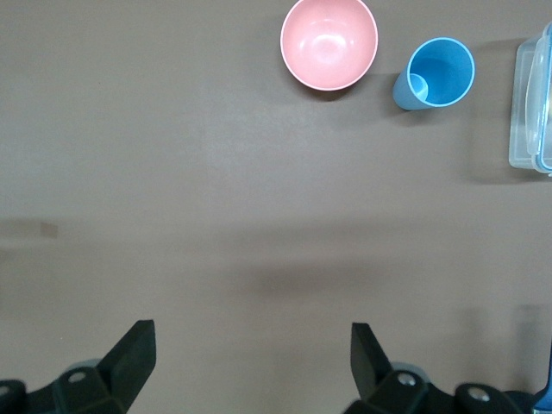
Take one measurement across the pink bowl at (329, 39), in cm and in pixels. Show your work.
Real size ≈ 13.5 cm
Edge pixels: (280, 45), (377, 45)
Apparent size = 377 - 280 = 97 px
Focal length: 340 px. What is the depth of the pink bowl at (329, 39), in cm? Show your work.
Depth = focal length · real size / apparent size = 340 · 13.5 / 97 = 47.3 cm
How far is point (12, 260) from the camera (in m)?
0.57
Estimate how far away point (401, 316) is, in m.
0.56
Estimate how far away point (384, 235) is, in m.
0.54
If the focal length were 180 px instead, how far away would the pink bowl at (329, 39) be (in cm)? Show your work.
Depth = focal length · real size / apparent size = 180 · 13.5 / 97 = 25.1 cm
